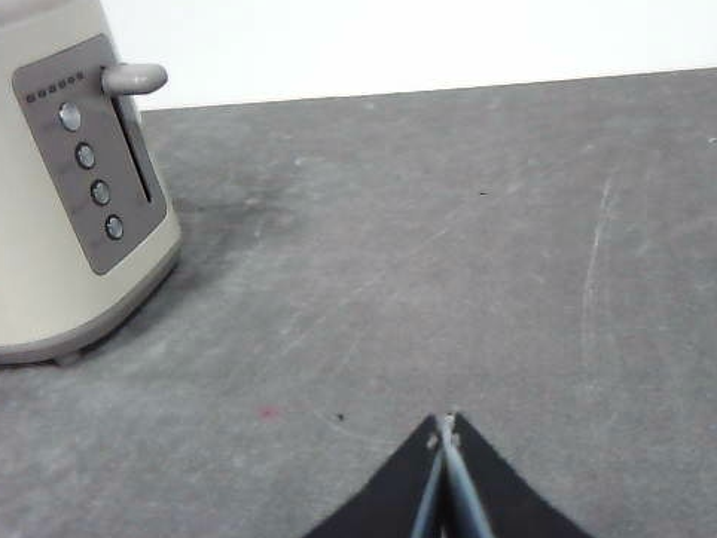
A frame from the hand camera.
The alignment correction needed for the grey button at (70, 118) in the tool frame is 187 millimeters to the left and 36 millimeters up.
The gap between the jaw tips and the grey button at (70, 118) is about 310 millimeters.
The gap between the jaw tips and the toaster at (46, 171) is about 296 millimeters.
